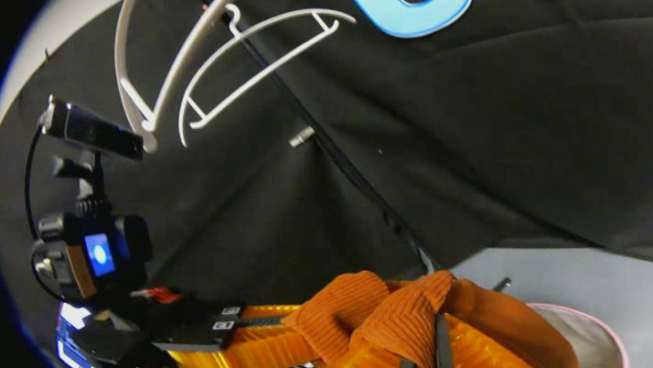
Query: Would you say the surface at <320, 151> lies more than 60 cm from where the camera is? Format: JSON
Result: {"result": true}
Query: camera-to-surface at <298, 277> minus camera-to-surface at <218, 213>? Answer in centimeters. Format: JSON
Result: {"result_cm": 21.7}
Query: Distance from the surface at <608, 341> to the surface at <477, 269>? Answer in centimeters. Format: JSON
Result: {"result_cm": 72.7}
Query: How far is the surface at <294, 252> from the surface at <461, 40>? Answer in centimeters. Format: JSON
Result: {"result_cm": 101.0}
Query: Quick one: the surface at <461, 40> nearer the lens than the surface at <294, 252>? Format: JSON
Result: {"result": true}
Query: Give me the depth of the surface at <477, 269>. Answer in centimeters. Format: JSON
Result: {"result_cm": 97.8}
